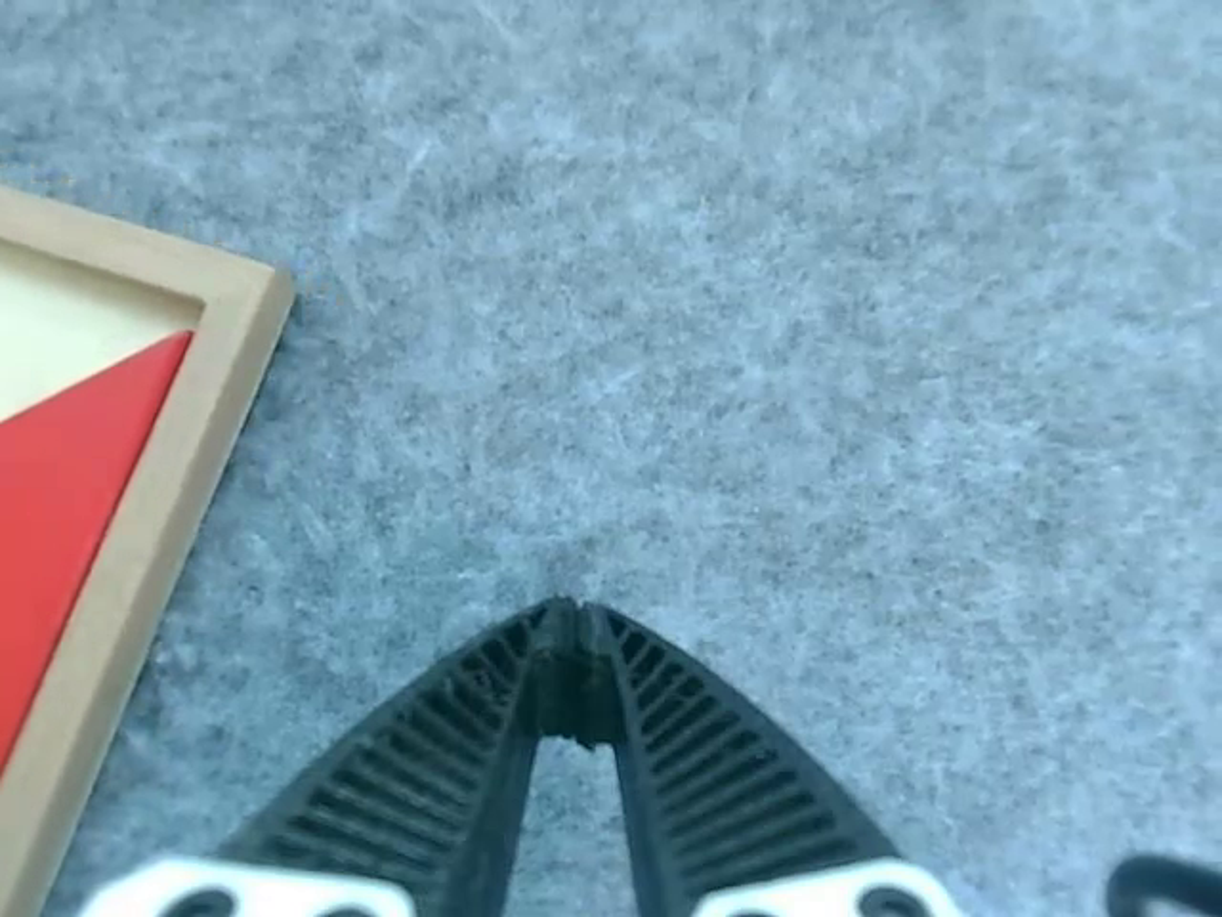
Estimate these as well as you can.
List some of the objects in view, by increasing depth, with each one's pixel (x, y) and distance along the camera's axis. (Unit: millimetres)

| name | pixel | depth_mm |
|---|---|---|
| red triangle puzzle piece | [67, 461] | 144 |
| wooden puzzle tray | [134, 360] | 147 |

